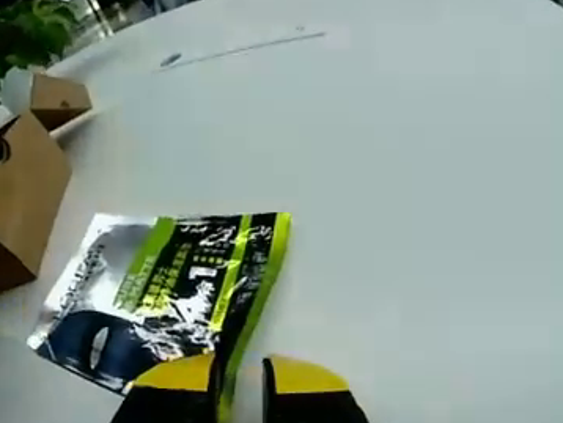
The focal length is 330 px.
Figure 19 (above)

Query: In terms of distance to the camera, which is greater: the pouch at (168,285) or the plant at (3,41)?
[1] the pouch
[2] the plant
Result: [2] the plant
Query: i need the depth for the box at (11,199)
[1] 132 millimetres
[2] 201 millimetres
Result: [2] 201 millimetres
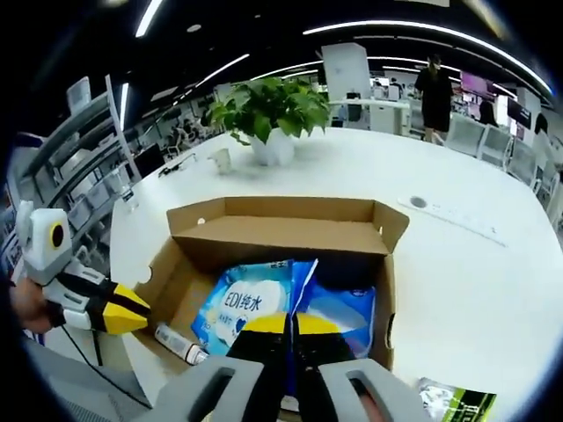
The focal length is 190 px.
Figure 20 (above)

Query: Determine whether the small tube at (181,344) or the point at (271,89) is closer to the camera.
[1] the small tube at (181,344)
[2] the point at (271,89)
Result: [1] the small tube at (181,344)
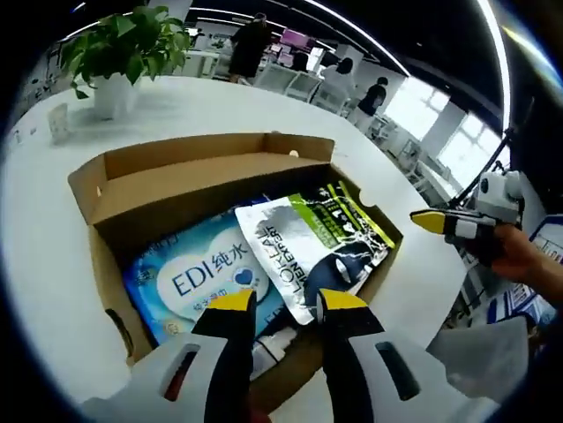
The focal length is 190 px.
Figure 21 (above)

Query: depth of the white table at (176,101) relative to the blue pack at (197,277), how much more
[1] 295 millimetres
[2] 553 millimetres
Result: [1] 295 millimetres
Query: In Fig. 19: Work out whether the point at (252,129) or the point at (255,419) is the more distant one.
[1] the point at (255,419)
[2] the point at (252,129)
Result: [2] the point at (252,129)
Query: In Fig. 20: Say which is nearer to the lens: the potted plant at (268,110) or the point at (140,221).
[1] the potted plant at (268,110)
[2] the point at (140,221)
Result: [1] the potted plant at (268,110)
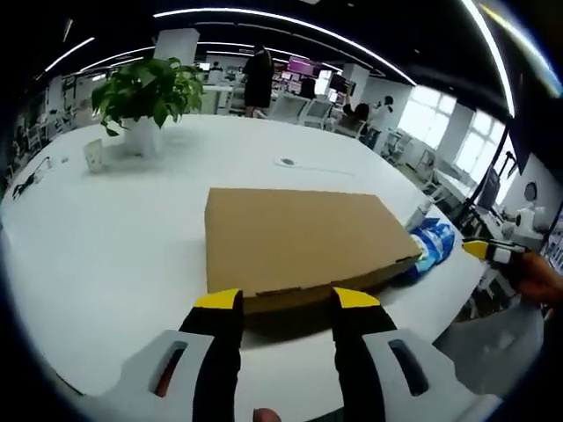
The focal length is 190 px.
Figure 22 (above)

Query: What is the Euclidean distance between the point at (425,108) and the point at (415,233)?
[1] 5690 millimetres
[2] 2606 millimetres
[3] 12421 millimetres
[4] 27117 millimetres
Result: [1] 5690 millimetres
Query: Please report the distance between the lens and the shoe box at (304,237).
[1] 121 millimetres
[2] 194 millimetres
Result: [2] 194 millimetres
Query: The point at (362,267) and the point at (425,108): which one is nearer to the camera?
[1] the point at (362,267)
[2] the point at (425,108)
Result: [1] the point at (362,267)
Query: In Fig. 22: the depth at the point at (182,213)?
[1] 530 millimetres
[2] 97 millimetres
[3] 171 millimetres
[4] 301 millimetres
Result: [4] 301 millimetres
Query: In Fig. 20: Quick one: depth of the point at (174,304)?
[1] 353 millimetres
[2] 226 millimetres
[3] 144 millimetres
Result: [2] 226 millimetres
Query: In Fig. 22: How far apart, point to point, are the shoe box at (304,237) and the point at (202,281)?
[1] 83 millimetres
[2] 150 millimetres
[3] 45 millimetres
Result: [2] 150 millimetres
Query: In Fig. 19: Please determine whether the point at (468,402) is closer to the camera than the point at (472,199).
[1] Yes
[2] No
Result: [1] Yes
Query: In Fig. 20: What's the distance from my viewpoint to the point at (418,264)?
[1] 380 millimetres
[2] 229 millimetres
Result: [2] 229 millimetres
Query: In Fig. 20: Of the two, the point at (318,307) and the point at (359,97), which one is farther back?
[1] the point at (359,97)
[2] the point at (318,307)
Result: [1] the point at (359,97)
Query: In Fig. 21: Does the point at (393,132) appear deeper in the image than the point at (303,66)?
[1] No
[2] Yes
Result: [2] Yes
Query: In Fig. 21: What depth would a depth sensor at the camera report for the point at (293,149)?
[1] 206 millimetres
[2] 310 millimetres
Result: [2] 310 millimetres
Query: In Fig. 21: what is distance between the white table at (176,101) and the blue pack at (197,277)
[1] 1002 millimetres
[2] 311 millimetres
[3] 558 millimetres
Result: [3] 558 millimetres
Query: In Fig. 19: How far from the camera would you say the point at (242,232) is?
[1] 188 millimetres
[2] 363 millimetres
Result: [1] 188 millimetres
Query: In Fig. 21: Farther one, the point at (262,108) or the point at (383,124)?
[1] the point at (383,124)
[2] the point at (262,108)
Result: [1] the point at (383,124)
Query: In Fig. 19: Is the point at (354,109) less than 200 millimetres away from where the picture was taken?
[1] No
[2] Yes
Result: [1] No
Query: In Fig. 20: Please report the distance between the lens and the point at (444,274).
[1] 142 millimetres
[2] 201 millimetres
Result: [2] 201 millimetres
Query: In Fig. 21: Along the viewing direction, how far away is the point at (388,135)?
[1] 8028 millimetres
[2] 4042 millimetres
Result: [2] 4042 millimetres
